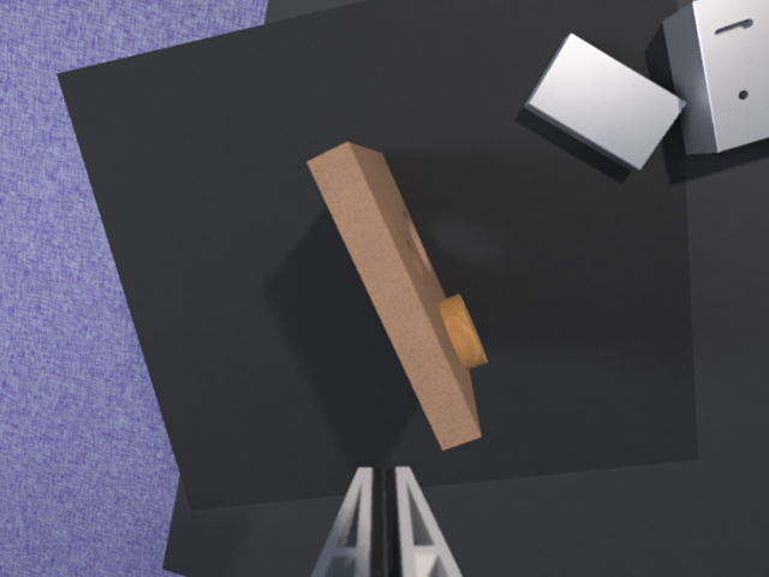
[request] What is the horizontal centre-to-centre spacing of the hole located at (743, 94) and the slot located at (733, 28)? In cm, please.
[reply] ~4 cm.
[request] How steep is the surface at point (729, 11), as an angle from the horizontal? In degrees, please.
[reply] ~0°.
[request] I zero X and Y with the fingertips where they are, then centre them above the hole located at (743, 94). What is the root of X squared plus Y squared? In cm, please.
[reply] ~23 cm.
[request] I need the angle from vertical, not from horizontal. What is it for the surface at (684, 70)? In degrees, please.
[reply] ~0°.
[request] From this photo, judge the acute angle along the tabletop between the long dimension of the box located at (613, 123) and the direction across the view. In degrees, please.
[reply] ~29°.
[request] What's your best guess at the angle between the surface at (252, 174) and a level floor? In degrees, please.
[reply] ~0°.
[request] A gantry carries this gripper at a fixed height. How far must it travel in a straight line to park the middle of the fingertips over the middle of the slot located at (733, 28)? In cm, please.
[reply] ~24 cm.
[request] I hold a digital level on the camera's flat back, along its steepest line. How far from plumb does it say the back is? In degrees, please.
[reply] ~75°.
